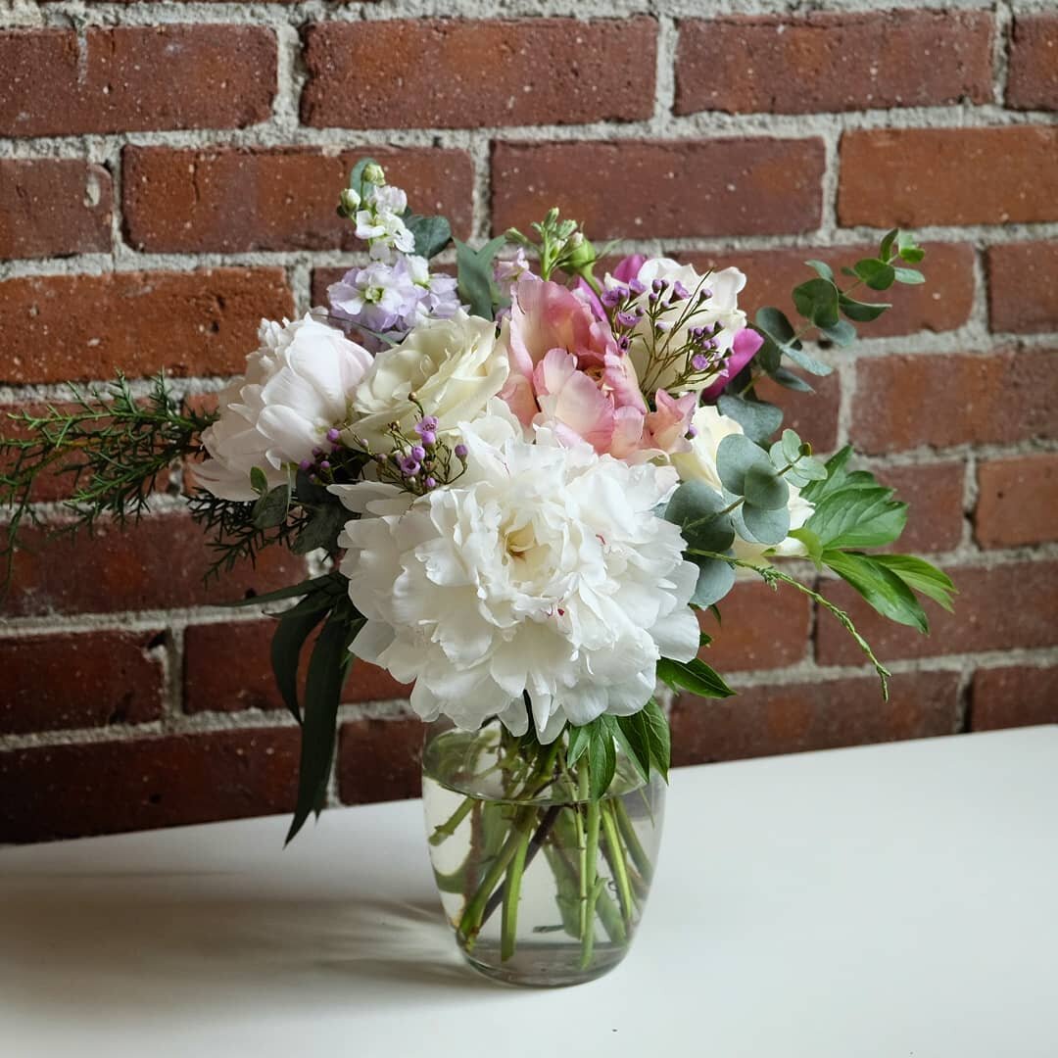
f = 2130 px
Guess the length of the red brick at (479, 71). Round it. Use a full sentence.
Lengthwise, the red brick at (479, 71) comes in at around 20 cm.
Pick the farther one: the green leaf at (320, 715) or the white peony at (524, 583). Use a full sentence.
Seen from the camera, of the green leaf at (320, 715) and the white peony at (524, 583) the further one is the green leaf.
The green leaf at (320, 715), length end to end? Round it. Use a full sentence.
Measured along its longest side, the green leaf at (320, 715) is about 11 cm.
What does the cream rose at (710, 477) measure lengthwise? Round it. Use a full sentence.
Based on the photo, the length of the cream rose at (710, 477) is estimated at 8 cm.
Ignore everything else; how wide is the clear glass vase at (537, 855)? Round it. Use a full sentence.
The clear glass vase at (537, 855) measures 12 cm across.
